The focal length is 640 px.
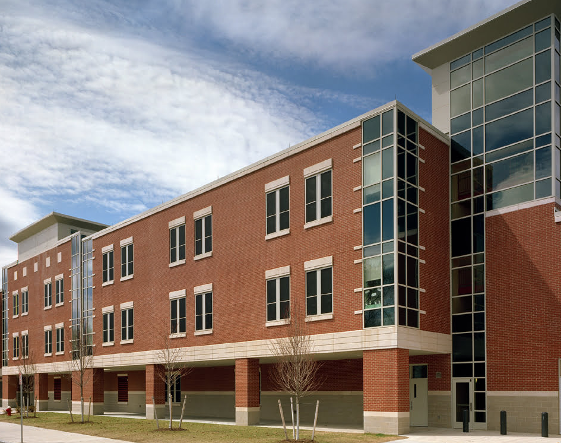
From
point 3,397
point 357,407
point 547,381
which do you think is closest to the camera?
point 547,381

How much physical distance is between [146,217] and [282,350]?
19059 millimetres

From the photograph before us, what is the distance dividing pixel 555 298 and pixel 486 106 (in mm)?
9023

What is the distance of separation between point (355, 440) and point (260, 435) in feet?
15.0

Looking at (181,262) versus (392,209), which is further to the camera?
(181,262)

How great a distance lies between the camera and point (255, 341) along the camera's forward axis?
1251 inches

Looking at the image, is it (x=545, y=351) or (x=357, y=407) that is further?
(x=357, y=407)

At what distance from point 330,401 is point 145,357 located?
14.7 metres

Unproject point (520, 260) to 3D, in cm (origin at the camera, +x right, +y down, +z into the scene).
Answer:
(970, 161, 2611)

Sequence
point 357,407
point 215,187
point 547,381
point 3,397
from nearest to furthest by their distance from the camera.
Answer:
point 547,381 < point 357,407 < point 215,187 < point 3,397

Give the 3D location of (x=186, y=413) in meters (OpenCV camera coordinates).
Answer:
(-6.12, 12.49, 41.29)

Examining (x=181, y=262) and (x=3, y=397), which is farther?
(x=3, y=397)

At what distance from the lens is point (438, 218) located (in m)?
28.0

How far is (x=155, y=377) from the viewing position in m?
39.9

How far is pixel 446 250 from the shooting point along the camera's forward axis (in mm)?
28280

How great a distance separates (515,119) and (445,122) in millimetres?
3549

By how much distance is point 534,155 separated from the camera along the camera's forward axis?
2641 cm

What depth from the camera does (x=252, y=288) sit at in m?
32.6

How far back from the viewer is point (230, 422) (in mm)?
33847

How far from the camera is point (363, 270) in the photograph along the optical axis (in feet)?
86.7

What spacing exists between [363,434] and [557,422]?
720 cm

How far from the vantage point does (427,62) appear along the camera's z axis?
103 feet

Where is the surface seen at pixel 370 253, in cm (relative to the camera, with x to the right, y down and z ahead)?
(366, 131, 2631)
